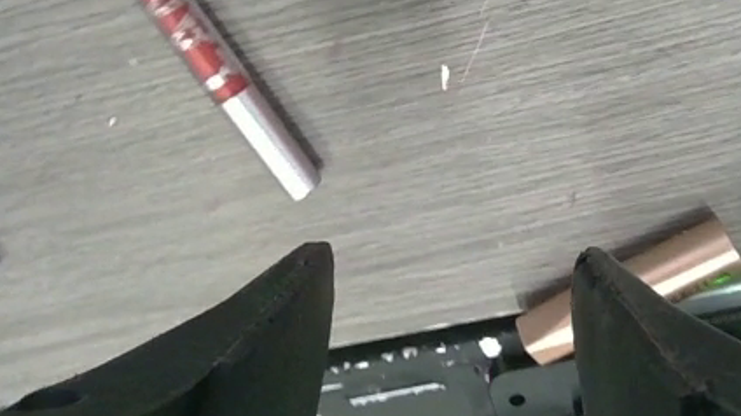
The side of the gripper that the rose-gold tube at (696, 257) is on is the right.
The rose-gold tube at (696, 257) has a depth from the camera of 10 in.
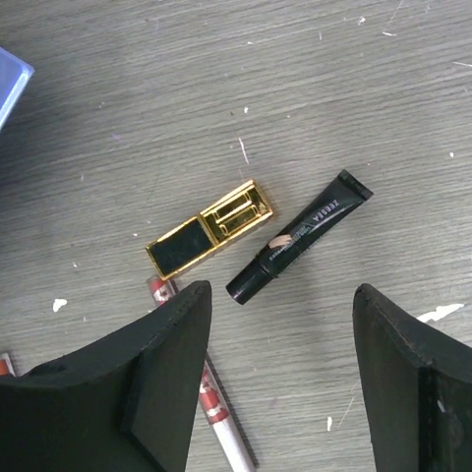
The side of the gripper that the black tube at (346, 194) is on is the right.
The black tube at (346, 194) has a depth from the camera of 9 in.
